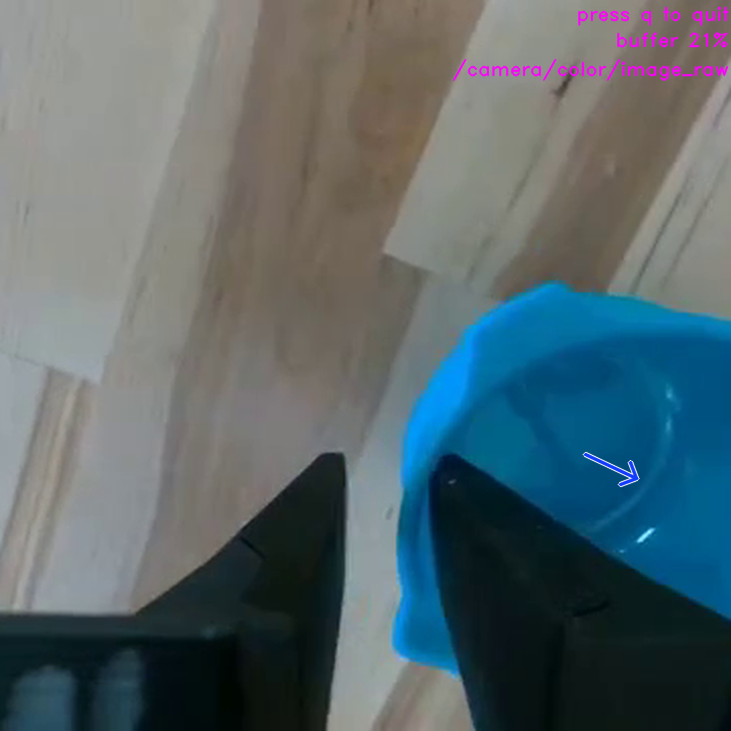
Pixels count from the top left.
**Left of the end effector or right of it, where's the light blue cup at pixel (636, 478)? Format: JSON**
{"answer": "right"}

